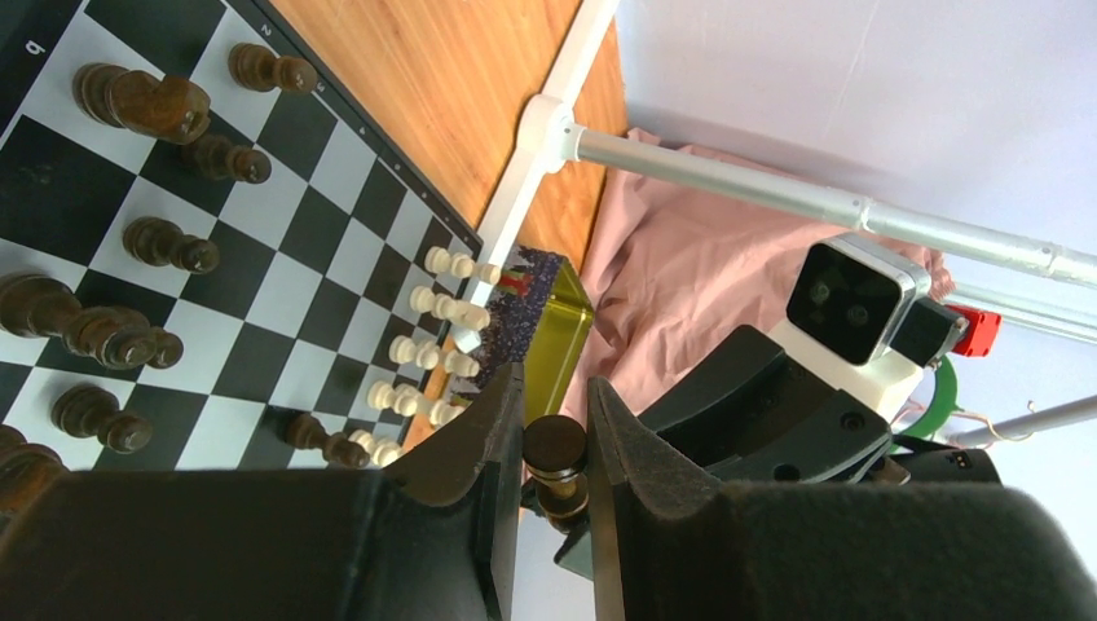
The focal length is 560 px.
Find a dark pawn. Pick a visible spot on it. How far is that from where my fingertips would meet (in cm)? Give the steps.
Where the fingertips would meet: pixel (555, 385), depth ≈ 14.9 cm
Dark pawn: pixel (89, 414), depth ≈ 16.8 cm
Forward = object depth - fingertip depth = 16.8 - 14.9 = 1.9 cm
Right of the fingertips ≈ -14.2 cm
Down from the fingertips ≈ 1.2 cm
Straight-line distance = sqrt(forward^2 + right^2 + down^2) = sqrt(1.9^2 + (-14.2)^2 + 1.2^2) = 14.4 cm
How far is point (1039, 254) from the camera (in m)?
0.353
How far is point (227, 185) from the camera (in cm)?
20.0
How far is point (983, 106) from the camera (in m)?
0.539
